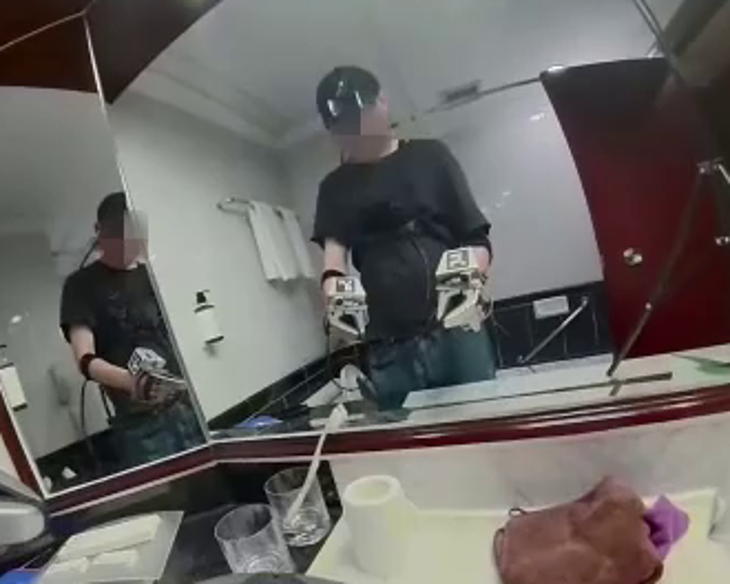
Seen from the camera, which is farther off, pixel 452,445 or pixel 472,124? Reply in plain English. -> It would be pixel 472,124.
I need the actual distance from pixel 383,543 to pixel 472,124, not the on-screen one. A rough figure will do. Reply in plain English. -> Approximately 2614 mm.
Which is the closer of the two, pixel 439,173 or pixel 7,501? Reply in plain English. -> Pixel 7,501 is nearer the lens.
